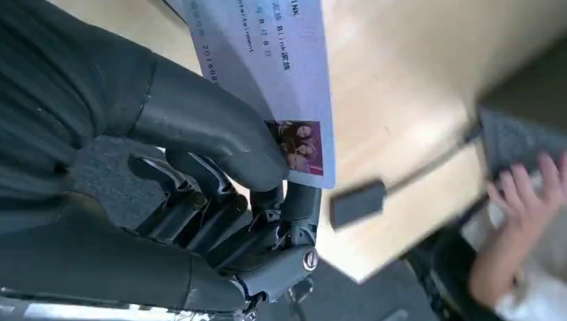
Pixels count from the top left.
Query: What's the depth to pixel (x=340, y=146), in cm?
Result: Around 36.6 centimeters.
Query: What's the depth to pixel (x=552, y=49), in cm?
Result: Around 40.3 centimeters.
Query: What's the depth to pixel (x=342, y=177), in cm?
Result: Around 40.9 centimeters.
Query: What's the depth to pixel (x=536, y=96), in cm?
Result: Around 37.3 centimeters.
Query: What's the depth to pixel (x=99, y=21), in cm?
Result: Around 19.3 centimeters.
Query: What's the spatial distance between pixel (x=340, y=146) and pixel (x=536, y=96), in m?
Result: The distance is about 0.255 meters.
